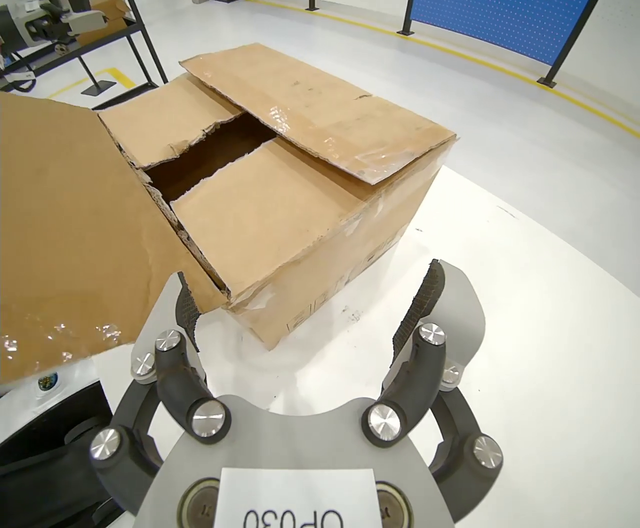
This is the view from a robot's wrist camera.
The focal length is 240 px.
- How far does point (x=423, y=23) sit from point (x=446, y=6)?
1) 169 centimeters
2) 48 centimeters
3) 26 centimeters
4) 91 centimeters
- 3
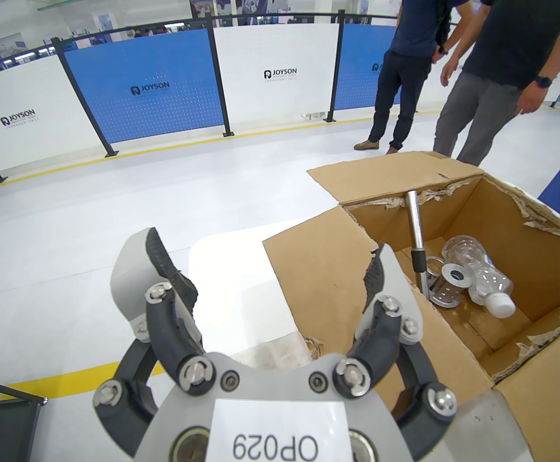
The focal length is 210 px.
- How far does point (x=199, y=88) sit from point (x=357, y=12)?
1) 63 centimeters
2) 220 centimeters
3) 34 centimeters
4) 118 centimeters
- 2
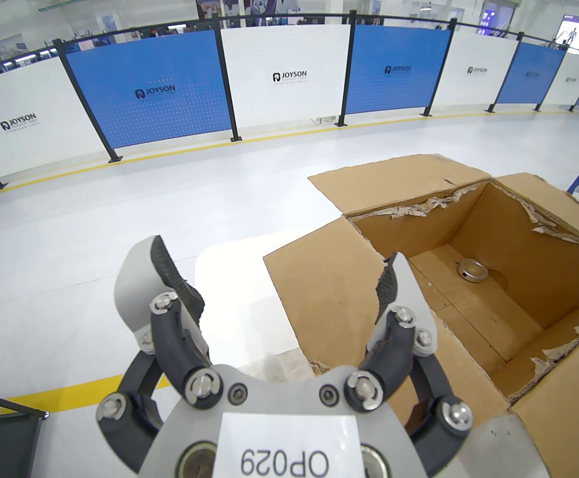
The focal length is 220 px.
- How far does point (x=403, y=59) sit from point (x=484, y=240)?
1) 1240 centimeters
2) 2383 centimeters
3) 336 centimeters
4) 645 centimeters
- 3
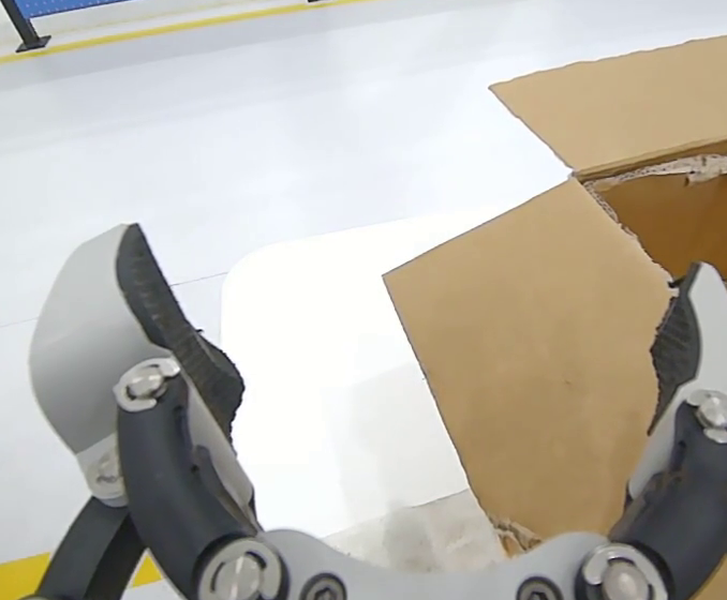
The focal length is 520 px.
- How far does point (x=376, y=2) sit from point (x=415, y=267)?
1) 834 centimeters
2) 267 centimeters
3) 472 centimeters
- 2
